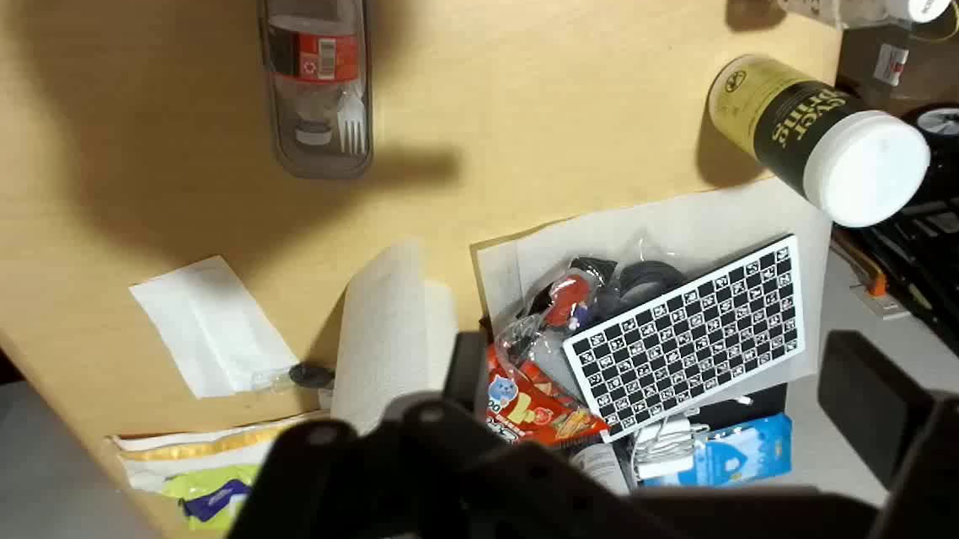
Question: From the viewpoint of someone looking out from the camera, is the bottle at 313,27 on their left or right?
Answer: left

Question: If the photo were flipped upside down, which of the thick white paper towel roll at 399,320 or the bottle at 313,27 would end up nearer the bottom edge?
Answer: the bottle

